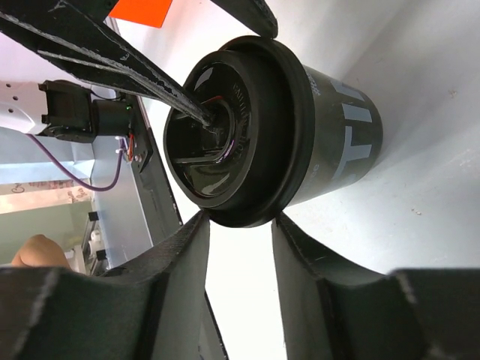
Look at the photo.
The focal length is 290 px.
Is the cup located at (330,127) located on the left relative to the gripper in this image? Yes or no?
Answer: No
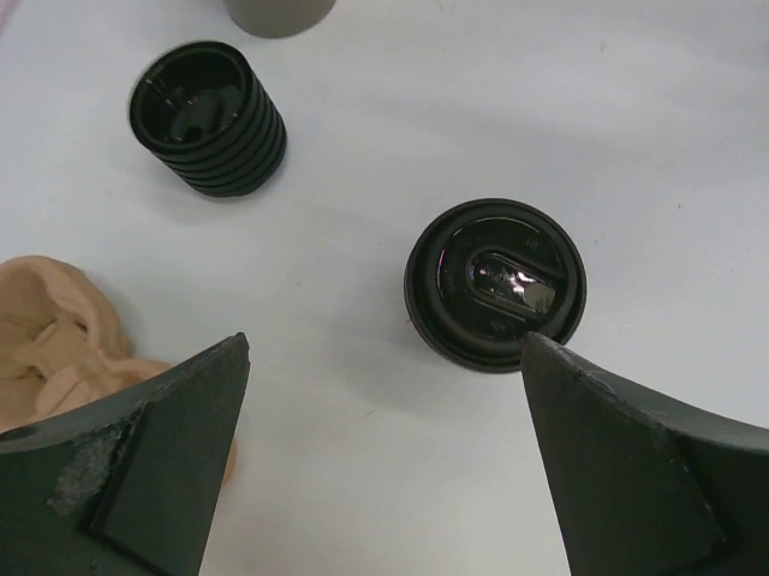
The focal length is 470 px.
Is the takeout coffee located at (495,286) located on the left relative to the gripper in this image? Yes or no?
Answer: No
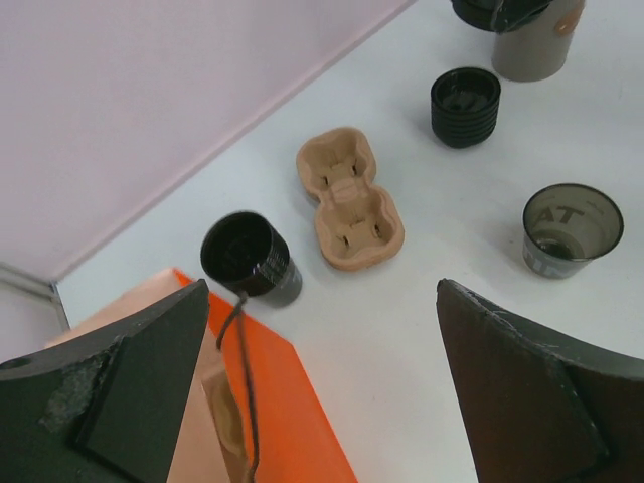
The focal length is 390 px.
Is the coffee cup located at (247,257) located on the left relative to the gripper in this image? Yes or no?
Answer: Yes
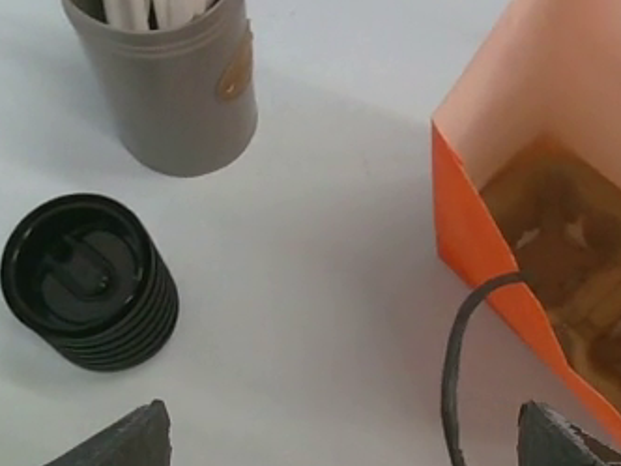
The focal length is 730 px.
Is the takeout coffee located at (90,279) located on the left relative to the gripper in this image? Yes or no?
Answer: Yes
